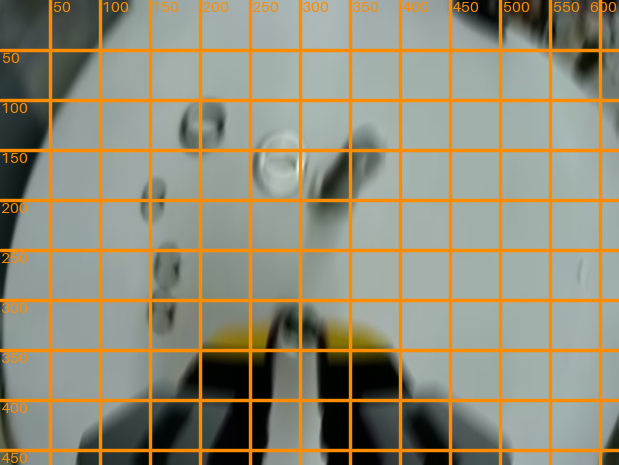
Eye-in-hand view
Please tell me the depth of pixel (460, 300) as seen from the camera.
18.8 centimeters

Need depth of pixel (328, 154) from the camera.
19.0 centimeters

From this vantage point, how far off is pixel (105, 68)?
17.3 centimeters

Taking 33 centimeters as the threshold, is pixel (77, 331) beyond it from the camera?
no

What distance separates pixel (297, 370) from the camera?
15.9 centimeters

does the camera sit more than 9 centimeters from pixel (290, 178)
yes

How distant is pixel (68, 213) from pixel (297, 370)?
19.2 centimeters

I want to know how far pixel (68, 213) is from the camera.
14.8 centimeters

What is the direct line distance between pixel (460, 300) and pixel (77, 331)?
27.5 centimeters

